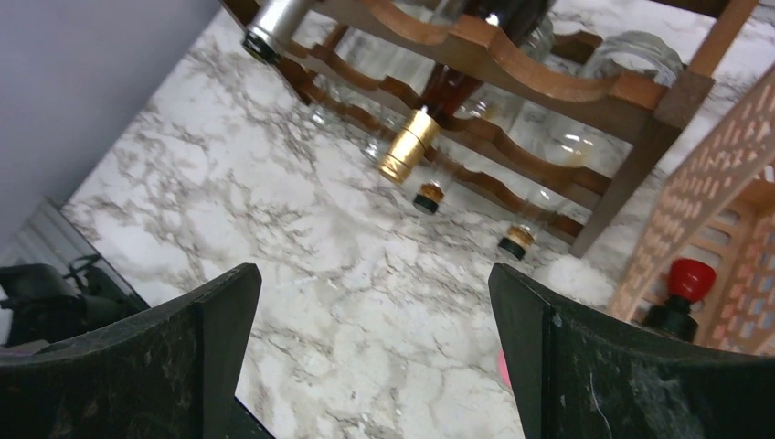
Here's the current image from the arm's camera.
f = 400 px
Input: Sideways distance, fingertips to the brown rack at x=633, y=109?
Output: right 4.9 inches
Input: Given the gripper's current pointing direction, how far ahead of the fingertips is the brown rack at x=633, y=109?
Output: around 3.3 inches
